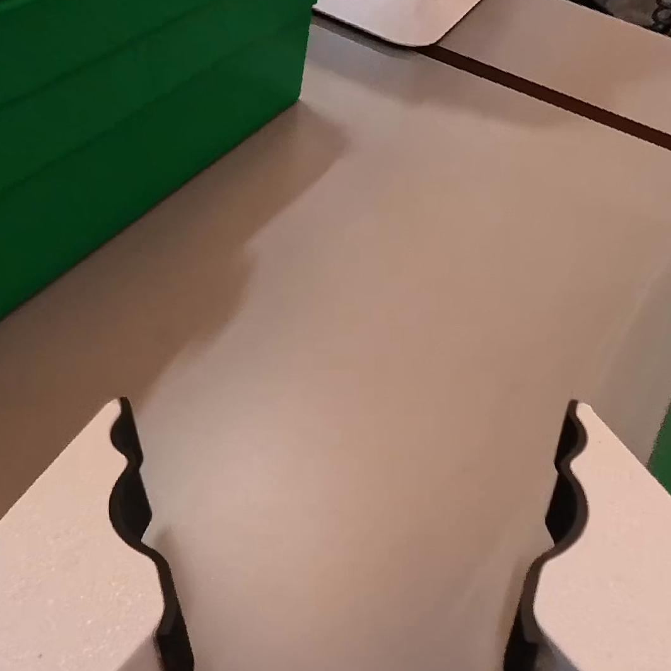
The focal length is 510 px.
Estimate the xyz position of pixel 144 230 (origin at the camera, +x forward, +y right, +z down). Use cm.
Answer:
(27.0, -9.4, -4.6)

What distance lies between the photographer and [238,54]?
281 millimetres

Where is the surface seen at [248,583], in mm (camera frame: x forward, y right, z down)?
(164, -31, 89)

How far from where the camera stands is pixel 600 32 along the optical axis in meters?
0.481

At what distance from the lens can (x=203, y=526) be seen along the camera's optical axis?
176 mm

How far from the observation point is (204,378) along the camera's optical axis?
21.8 centimetres

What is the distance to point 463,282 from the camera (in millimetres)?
273

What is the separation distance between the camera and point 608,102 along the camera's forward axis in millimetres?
410

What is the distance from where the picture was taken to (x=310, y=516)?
0.597 feet

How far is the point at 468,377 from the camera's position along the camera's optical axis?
233 mm

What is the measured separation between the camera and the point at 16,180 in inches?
7.93
